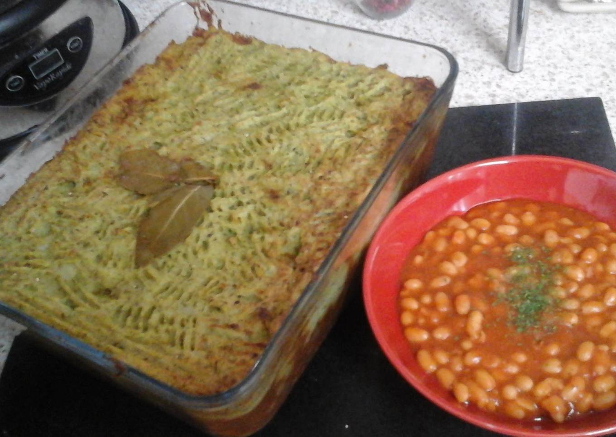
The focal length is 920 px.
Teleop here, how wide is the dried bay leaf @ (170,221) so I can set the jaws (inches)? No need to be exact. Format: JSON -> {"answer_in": 1}
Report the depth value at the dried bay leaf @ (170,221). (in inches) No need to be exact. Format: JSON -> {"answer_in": 22}
